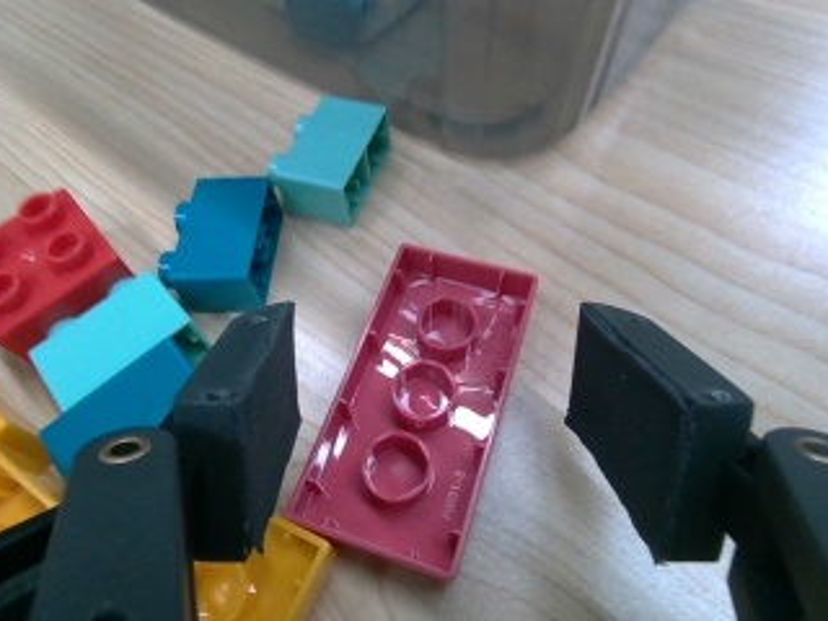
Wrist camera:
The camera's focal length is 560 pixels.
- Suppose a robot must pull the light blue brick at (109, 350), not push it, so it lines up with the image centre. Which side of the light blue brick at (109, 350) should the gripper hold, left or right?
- Right.
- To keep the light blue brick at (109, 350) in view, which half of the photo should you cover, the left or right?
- Right.
